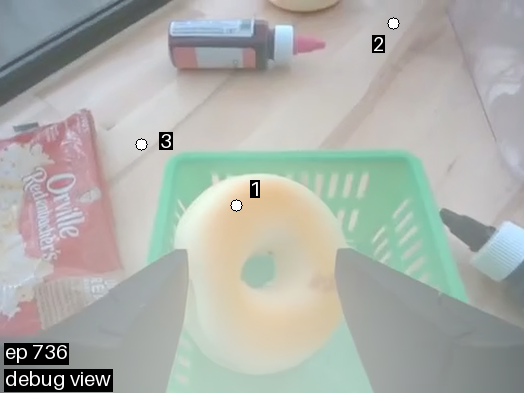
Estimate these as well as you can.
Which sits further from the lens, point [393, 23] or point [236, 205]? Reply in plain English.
Point [393, 23] lies farther out.
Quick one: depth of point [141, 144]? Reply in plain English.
9.3 inches or so.
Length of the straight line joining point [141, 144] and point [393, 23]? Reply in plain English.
Best guess: 9.7 inches.
